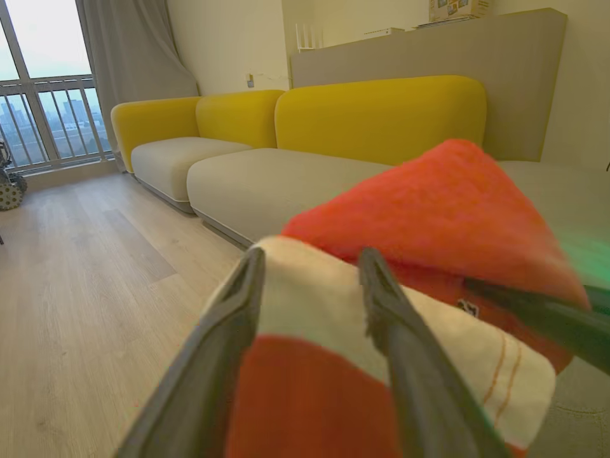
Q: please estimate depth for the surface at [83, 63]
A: Around 303cm.
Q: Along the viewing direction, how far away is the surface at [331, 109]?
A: Looks like 153cm.
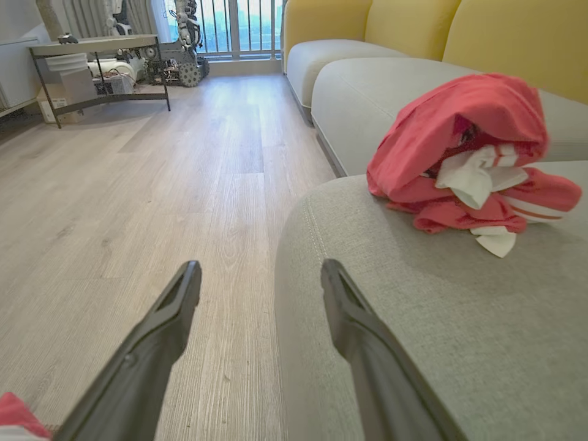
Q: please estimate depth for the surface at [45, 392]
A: Around 50cm.
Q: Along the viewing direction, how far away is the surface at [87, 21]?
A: Looks like 270cm.
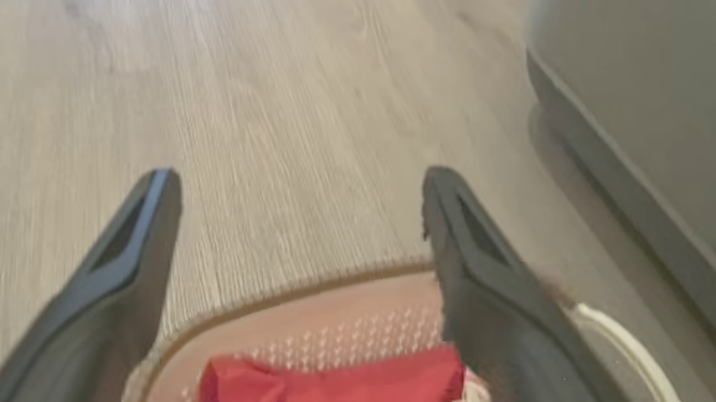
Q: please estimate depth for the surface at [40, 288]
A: Around 55cm.
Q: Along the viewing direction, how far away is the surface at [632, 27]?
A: Looks like 51cm.
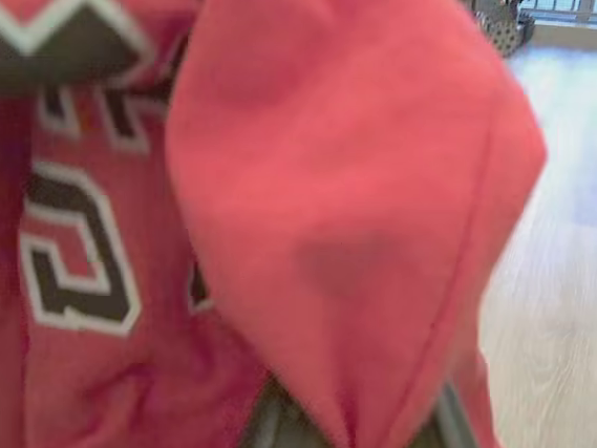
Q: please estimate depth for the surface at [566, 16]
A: Around 334cm.
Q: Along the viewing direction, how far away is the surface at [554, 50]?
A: Looks like 311cm.
